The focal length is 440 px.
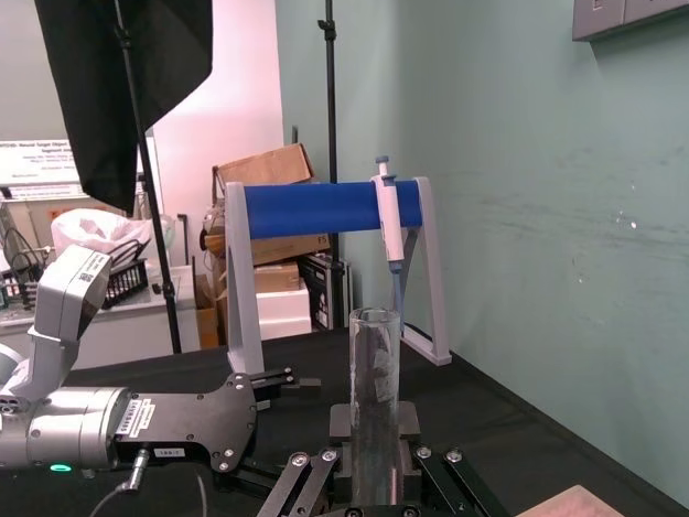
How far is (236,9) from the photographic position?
2.497m

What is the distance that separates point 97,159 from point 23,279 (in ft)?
1.601

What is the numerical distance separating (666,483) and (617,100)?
0.616 metres

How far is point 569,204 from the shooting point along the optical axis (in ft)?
2.593

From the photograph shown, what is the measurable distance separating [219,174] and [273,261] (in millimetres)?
429

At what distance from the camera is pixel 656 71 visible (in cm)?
62.5

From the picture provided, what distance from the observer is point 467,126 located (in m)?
1.030

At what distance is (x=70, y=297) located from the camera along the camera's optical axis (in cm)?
23.0

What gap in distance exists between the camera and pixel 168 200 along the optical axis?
256.1 cm

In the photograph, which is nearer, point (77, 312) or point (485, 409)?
point (77, 312)

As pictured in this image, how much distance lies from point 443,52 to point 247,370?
93.5cm

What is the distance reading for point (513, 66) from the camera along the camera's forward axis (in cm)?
87.7

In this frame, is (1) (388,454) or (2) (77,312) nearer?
(1) (388,454)

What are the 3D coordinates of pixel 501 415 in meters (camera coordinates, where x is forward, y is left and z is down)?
(0.521, -0.190, 0.190)

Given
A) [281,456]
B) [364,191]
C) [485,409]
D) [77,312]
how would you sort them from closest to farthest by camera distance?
[77,312]
[281,456]
[485,409]
[364,191]

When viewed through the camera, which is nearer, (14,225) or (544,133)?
(544,133)

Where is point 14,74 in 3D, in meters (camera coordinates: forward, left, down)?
(2.291, 1.736, -0.970)

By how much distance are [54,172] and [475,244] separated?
240.4 centimetres

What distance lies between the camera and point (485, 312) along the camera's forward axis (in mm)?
1053

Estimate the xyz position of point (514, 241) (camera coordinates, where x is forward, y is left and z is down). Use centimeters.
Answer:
(93.1, -36.5, -3.5)

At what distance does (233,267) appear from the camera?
578 millimetres

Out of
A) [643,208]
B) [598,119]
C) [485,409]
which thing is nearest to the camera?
[485,409]

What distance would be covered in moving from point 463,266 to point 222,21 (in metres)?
2.187
